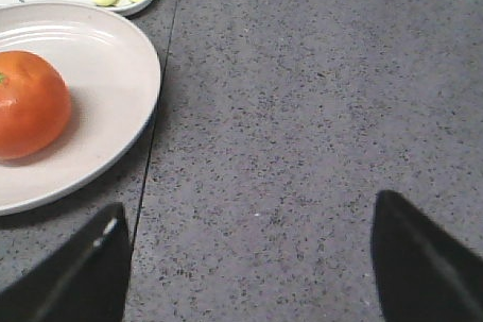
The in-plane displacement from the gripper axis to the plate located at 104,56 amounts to 11.7 cm left and 4.7 cm down.
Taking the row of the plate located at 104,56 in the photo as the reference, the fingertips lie below it.
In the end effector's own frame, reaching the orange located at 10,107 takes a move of 14.5 cm left, 4.7 cm down and 19.1 cm forward.
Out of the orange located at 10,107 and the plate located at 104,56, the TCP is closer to the orange.
